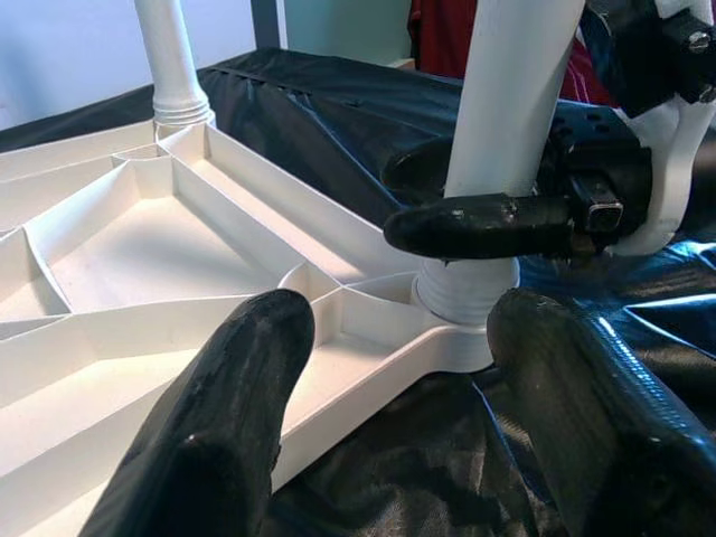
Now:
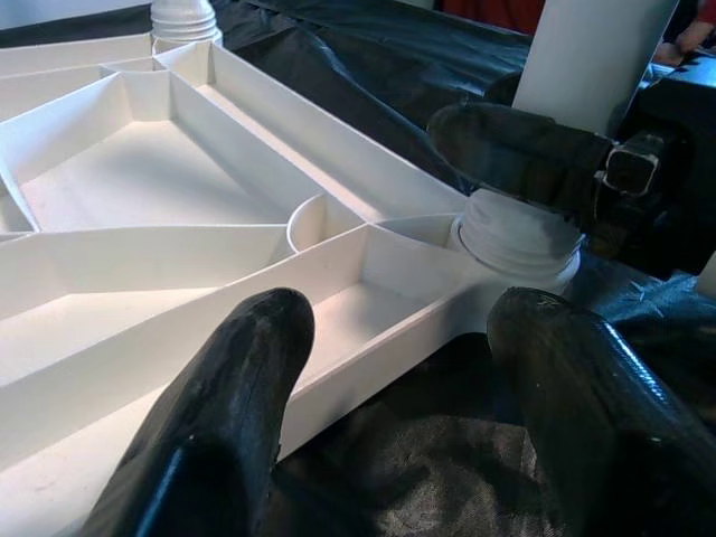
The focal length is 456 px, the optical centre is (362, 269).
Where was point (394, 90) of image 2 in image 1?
[369, 152]
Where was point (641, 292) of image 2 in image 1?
hidden
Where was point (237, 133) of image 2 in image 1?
[231, 210]
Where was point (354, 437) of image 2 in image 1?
[335, 470]
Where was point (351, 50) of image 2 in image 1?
[331, 115]
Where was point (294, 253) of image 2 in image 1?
hidden
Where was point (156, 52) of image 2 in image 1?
[158, 137]
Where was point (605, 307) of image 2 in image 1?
hidden
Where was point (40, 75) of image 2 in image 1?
[63, 170]
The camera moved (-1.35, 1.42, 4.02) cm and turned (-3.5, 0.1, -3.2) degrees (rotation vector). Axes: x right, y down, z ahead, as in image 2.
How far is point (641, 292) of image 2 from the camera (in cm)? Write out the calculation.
Match in image 1: hidden, so can't triangulate
Estimated depth ≈ 21.0 cm
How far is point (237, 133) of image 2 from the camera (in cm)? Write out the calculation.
Match in image 1: (231, 210)
Lens distortion: small
With the camera's turn undone = (231, 210) rotated by (3.5, -0.1, 3.2) degrees = (233, 174)
Shift in y = 174 − 133 = 41 px
Pixels from centre = 174 − 269 = -95 px
Depth = (focal length × move down − pixels from centre × move ahead) / shift = (456 × 1.42 − (-95) × 4.02) / 41 = (647.52 − (-381.9)) / 41 = 1029.42 / 41 = 25.1 cm
